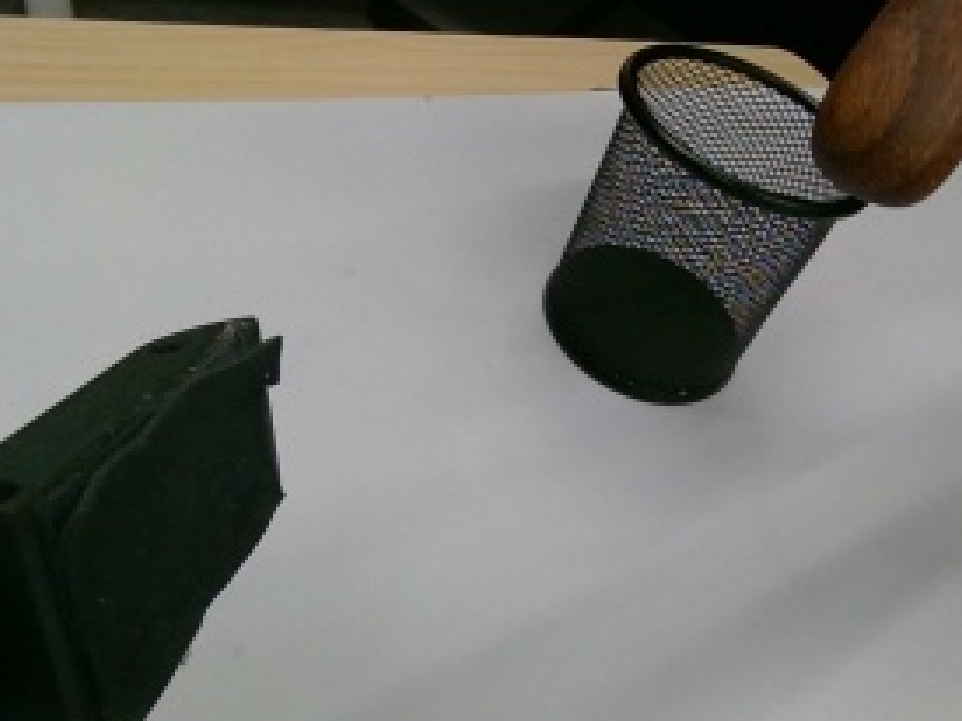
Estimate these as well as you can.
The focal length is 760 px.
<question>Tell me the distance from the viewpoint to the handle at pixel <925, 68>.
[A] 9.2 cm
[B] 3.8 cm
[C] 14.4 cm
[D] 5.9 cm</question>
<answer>[C]</answer>
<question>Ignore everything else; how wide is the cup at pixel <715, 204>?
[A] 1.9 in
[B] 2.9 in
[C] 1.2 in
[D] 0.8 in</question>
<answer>[B]</answer>
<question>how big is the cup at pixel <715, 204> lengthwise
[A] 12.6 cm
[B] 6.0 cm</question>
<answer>[A]</answer>
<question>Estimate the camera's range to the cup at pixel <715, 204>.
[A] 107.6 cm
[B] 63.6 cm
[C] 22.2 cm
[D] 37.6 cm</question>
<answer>[C]</answer>
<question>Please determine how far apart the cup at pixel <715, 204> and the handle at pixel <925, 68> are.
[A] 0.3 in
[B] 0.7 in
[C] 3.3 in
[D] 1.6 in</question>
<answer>[C]</answer>
